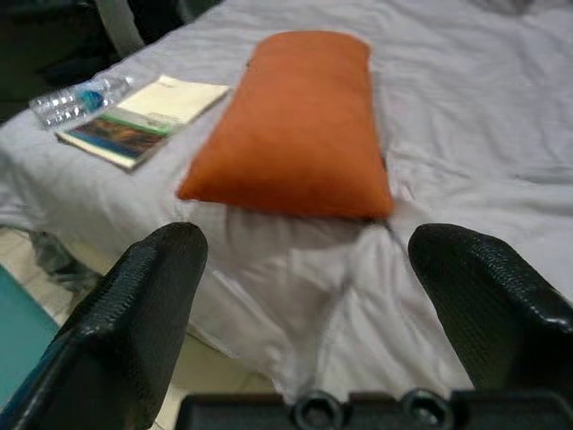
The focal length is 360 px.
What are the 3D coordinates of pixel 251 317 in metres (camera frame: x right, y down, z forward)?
(-0.047, 0.139, 0.482)

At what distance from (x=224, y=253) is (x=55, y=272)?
0.733m

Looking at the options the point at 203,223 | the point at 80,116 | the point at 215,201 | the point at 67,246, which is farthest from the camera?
the point at 67,246

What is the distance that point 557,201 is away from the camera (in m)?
0.362

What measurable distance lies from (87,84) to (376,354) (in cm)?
76.6

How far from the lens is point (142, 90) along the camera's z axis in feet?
2.539

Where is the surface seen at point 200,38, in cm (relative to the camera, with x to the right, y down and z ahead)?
(-23.3, -46.8, 97.4)

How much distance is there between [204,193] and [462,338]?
14.16 inches

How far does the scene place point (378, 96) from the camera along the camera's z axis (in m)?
0.652

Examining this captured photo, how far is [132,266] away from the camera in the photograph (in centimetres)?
7.1

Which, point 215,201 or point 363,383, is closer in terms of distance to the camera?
point 363,383

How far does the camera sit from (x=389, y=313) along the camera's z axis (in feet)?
1.077

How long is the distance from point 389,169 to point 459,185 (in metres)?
0.078

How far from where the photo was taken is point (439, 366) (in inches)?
12.01

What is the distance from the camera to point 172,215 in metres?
0.518

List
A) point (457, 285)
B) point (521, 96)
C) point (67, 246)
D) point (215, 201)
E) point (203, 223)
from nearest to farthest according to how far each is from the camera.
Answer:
point (457, 285), point (215, 201), point (203, 223), point (521, 96), point (67, 246)

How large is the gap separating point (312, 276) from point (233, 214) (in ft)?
0.453

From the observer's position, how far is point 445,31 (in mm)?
832

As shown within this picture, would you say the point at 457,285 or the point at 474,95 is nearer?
the point at 457,285

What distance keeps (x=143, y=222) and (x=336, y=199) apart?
0.990 feet

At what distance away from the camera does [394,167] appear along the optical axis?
0.420 metres

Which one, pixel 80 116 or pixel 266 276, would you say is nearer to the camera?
pixel 266 276

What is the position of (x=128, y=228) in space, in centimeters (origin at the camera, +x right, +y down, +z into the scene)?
(-24.1, 2.5, 55.4)
